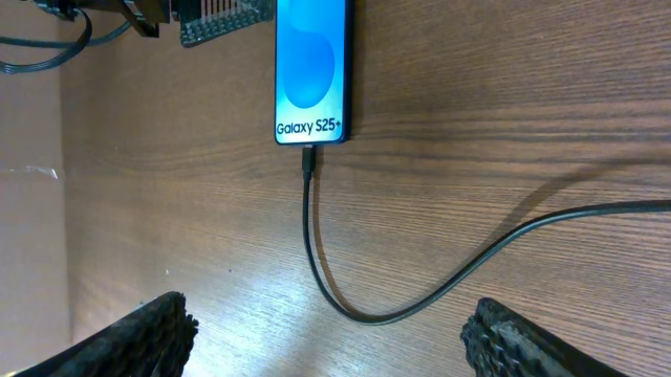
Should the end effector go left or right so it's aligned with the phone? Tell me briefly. Looks like left.
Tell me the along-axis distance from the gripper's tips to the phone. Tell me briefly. I'd say 0.206 m.
